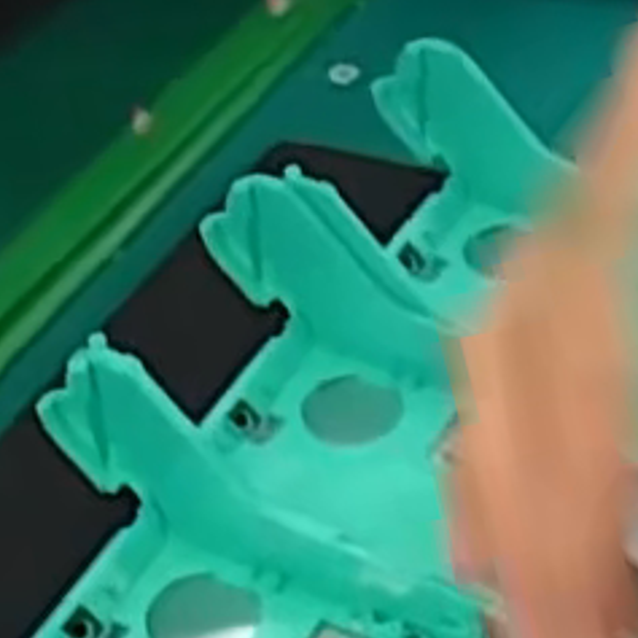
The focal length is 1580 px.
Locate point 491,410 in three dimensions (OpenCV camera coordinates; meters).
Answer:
(0.024, 0.013, 0.233)

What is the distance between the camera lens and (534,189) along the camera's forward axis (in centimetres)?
48.5

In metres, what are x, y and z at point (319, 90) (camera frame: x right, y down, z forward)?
(0.000, -0.085, 0.587)

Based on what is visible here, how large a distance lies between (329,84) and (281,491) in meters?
0.23

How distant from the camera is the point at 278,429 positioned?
43.1cm

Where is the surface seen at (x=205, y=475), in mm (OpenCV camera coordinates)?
(-28, 38, 396)

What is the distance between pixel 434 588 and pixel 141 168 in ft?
0.69

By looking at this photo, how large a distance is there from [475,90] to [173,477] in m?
0.15

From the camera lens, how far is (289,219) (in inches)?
16.77

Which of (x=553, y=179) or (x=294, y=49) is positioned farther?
(x=294, y=49)

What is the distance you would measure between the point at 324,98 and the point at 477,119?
11.9cm

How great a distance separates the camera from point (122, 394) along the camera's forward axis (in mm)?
386

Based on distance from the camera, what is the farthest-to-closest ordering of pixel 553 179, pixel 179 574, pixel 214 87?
pixel 214 87 → pixel 553 179 → pixel 179 574

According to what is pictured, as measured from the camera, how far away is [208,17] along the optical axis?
2.328ft

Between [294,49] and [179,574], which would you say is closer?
[179,574]

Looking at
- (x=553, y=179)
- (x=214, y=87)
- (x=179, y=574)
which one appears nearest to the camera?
(x=179, y=574)

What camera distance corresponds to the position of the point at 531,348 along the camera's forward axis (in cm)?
22.3

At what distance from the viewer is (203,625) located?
1.281 feet

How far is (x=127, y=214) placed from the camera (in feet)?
1.71

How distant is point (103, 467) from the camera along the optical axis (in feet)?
1.30

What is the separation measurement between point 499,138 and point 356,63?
127 millimetres

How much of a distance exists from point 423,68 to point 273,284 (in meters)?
0.08

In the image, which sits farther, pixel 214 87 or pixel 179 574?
pixel 214 87
